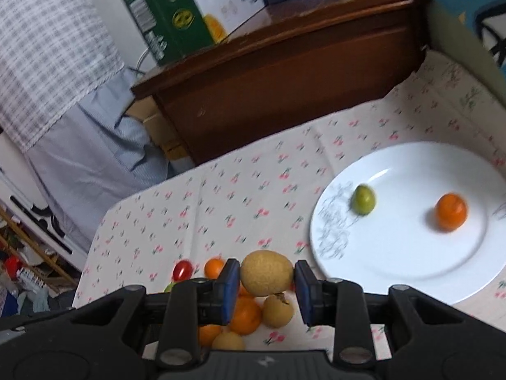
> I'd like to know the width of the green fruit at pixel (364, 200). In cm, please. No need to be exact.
~3 cm
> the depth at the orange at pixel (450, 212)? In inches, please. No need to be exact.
~9 in
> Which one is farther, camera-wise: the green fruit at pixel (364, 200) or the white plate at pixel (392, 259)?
The green fruit
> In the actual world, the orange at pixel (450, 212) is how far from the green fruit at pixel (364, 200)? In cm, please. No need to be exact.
~9 cm
